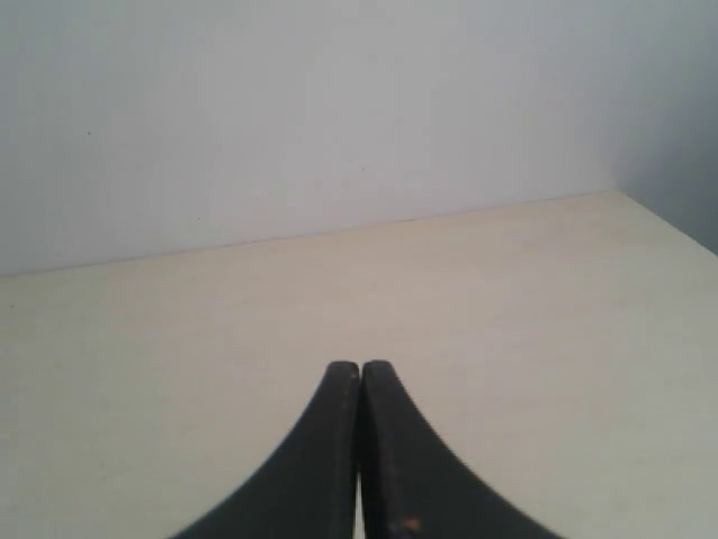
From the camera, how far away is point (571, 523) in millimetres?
316

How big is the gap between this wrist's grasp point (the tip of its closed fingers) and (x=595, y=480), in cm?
28.3

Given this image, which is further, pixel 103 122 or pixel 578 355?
pixel 103 122

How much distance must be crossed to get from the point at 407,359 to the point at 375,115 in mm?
270

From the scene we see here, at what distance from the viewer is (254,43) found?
1.771 ft

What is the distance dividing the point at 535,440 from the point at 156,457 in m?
0.260

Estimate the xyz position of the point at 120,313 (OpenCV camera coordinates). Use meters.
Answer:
(-0.236, 0.068, 0.555)

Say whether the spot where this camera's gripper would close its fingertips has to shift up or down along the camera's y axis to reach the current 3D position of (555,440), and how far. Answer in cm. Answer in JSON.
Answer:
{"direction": "down", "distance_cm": 9.5}

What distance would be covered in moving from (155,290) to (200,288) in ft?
0.159

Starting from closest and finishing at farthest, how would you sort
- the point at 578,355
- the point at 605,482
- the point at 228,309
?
the point at 605,482
the point at 578,355
the point at 228,309

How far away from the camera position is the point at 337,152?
1.992ft

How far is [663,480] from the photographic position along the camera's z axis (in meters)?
0.334

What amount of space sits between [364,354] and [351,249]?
0.180 meters

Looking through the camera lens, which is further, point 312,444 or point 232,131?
point 232,131

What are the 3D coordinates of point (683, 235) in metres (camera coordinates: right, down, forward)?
(0.334, -0.010, 0.572)

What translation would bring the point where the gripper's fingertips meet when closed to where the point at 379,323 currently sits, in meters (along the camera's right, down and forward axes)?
(0.019, 0.037, 0.376)

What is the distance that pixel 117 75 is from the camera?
21.36 inches

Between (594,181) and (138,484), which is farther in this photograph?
(594,181)

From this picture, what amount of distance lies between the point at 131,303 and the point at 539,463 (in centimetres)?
41.5

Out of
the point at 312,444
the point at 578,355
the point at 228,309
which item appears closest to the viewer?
the point at 312,444

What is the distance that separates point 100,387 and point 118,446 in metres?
0.076

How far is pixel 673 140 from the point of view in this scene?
645 mm

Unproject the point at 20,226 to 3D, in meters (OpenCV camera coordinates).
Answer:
(-0.372, -0.021, 0.616)

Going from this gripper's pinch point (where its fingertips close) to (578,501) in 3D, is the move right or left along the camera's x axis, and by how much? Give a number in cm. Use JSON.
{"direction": "right", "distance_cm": 12.8}

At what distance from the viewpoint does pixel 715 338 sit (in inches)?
17.18

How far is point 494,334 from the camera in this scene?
468mm

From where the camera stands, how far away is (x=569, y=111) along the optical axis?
611 millimetres
